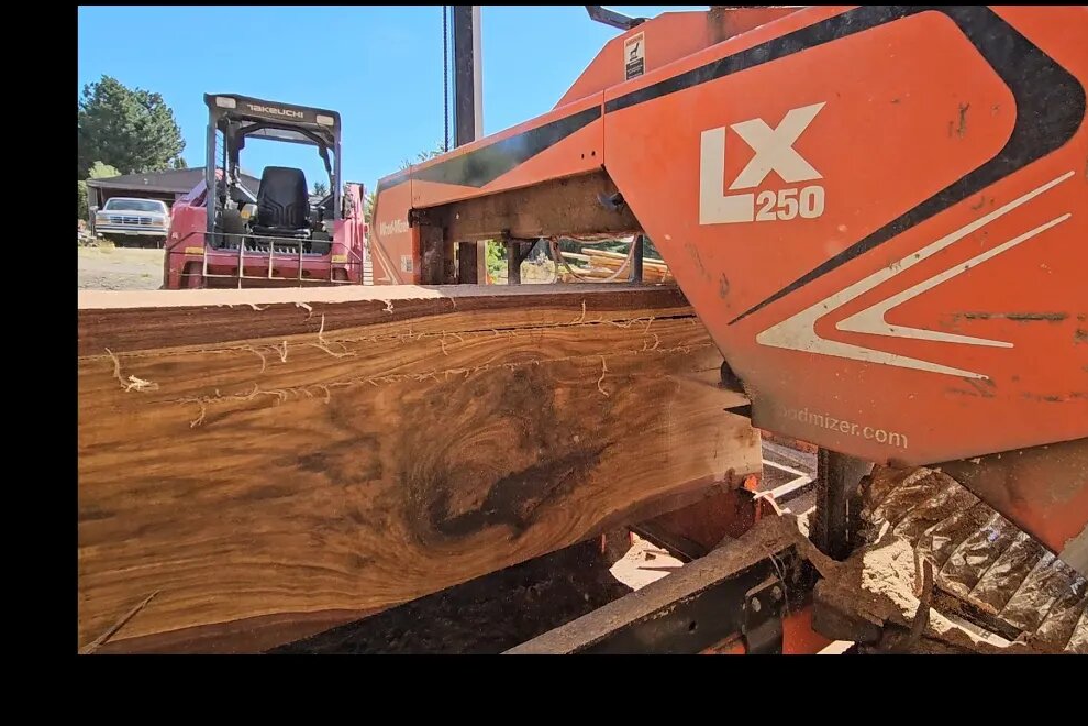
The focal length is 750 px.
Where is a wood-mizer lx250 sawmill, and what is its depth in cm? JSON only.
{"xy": [895, 274], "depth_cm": 143.1}
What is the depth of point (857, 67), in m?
1.45
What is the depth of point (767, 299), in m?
1.65
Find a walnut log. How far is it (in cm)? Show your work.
Position in the image: (372, 449)
Edge pixels: (78, 494), (736, 398)
Size in pixels = sqrt((736 - 78)^2 + (494 - 398)^2) = 665 px
True size: about 133.4 cm
Distance = focal length * true size / size in pixels = 750 * 133.4 / 665 = 150.5 cm
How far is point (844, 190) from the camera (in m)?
1.48
